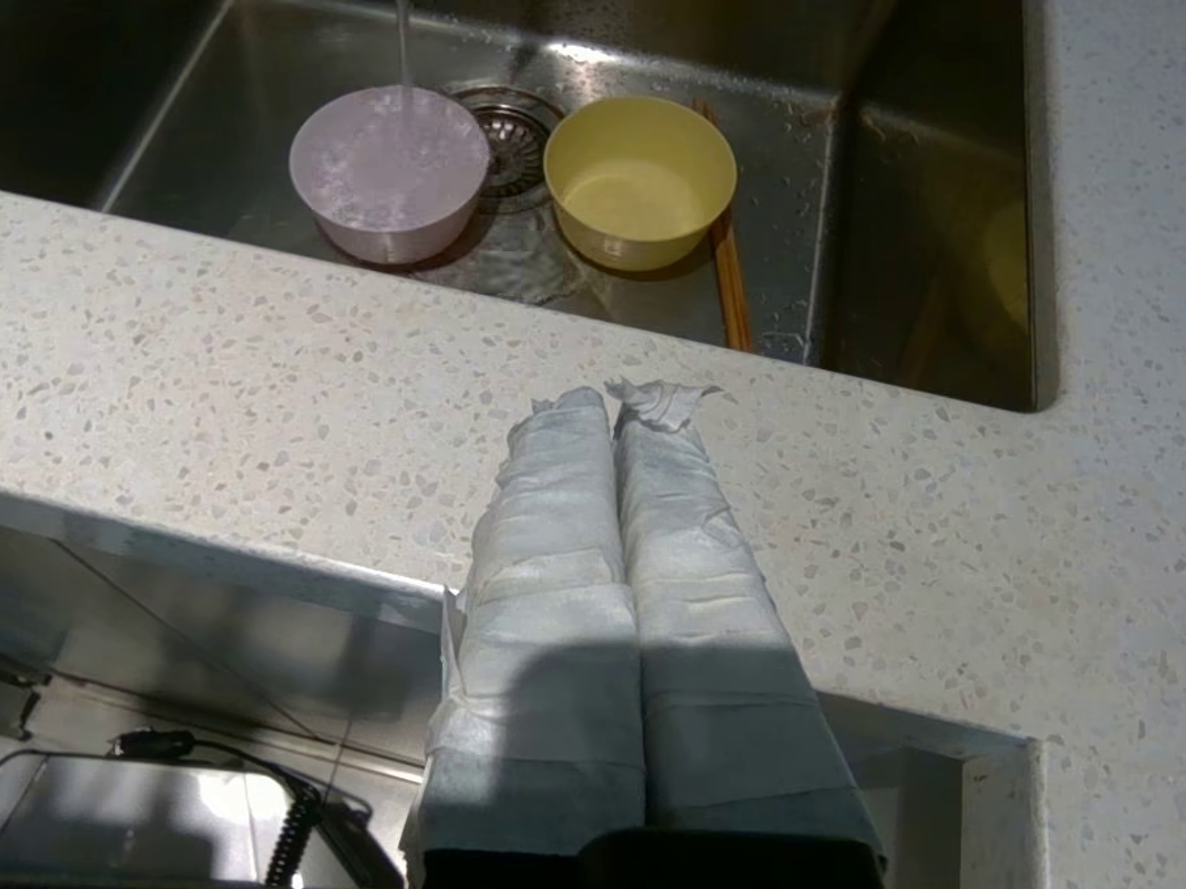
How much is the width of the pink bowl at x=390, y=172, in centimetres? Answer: ~12.1 centimetres.
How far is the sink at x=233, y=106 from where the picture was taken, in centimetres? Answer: ~60.1 centimetres.
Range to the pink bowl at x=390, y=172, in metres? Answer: ~0.527 metres.
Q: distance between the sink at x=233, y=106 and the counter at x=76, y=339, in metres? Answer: ~0.430 metres.
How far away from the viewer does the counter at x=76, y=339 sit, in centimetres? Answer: ~24.2 centimetres.
